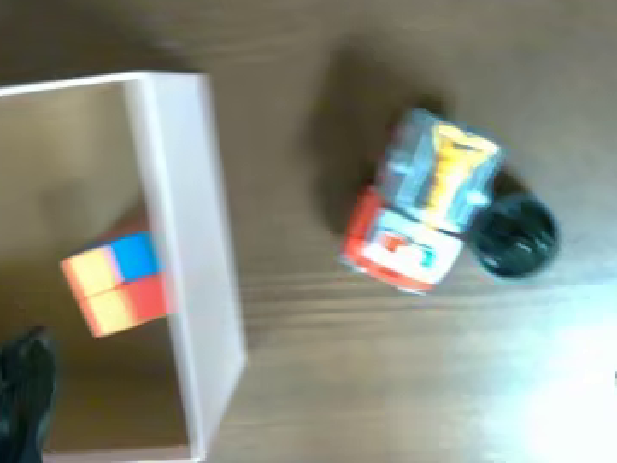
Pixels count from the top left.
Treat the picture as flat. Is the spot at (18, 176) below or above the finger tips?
Above
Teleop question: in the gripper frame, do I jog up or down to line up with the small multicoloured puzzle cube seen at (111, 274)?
Down
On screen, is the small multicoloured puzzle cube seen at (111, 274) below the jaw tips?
No
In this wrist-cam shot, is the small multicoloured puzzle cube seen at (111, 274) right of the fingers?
No
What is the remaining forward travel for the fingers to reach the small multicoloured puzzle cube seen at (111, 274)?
Around 0.177 m
